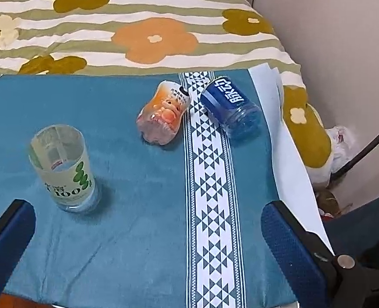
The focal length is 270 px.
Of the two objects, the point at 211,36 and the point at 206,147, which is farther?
the point at 211,36

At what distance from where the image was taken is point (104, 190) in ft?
1.150

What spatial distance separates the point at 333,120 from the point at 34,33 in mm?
1180

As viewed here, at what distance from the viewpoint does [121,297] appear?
0.905 feet

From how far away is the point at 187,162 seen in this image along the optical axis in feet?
1.289

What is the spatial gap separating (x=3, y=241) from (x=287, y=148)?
351 mm

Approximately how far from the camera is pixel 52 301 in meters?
0.255

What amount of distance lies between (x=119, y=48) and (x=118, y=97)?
1.507ft

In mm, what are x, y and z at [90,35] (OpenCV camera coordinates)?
(-344, -421, 840)

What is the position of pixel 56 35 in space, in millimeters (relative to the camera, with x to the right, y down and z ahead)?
(-483, -434, 832)

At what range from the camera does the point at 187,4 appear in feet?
3.340

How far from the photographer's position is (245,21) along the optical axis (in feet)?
3.199

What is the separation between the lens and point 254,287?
0.973 ft

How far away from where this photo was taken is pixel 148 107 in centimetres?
37.1

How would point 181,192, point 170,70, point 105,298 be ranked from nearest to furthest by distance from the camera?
point 105,298 → point 181,192 → point 170,70

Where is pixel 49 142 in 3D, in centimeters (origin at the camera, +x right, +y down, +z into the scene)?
(-15.9, -1.0, 27.6)

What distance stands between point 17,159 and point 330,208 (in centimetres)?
92.6

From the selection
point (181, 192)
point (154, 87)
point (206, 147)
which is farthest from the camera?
point (154, 87)

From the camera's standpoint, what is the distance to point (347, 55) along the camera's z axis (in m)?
0.754

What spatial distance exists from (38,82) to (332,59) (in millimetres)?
928

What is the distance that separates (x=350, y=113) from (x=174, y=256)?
2.551 ft

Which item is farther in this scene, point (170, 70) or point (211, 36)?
point (211, 36)

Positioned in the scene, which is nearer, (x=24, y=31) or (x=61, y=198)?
(x=61, y=198)
